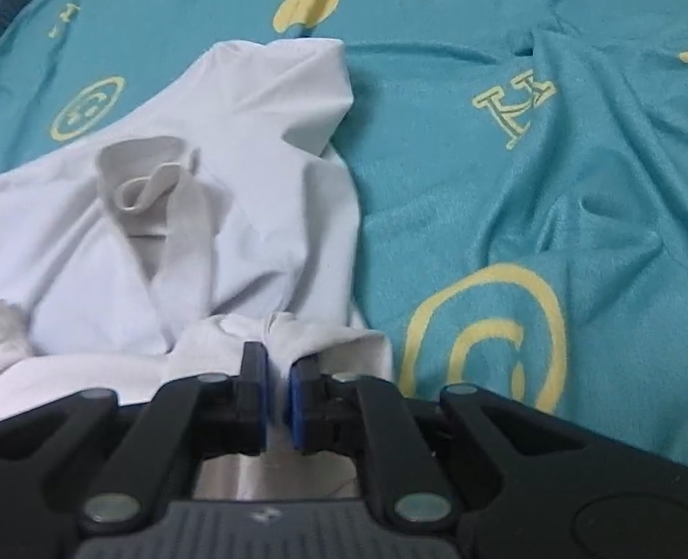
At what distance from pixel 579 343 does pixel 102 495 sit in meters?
0.174

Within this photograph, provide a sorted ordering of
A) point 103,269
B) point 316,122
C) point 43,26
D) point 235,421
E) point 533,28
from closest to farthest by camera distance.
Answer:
point 235,421
point 103,269
point 316,122
point 533,28
point 43,26

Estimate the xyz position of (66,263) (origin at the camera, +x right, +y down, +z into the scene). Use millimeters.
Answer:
(-134, -6, 236)

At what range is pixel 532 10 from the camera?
0.291m

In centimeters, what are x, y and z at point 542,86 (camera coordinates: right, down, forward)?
(10.1, -9.2, 24.0)

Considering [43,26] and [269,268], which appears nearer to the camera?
[269,268]

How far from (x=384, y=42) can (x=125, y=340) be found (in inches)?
8.82

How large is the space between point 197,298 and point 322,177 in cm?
7.0

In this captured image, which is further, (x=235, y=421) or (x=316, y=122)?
(x=316, y=122)

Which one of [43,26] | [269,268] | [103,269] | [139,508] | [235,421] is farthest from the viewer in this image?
[43,26]

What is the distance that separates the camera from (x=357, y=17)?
1.073 ft

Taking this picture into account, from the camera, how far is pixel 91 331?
0.656 feet

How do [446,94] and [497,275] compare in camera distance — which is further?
[446,94]

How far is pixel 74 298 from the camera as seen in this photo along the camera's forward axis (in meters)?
0.209

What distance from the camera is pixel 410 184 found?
0.244m

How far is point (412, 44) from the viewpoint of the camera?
0.292m

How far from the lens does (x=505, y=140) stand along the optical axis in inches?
9.43

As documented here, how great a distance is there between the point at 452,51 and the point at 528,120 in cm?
7.9

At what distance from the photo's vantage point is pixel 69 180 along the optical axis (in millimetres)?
254

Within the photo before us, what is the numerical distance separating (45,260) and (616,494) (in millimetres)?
261

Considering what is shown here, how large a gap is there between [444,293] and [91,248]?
6.18 inches

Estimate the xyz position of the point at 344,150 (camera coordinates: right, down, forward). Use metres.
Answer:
(0.001, -0.065, 0.267)

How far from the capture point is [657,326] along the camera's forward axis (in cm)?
18.3
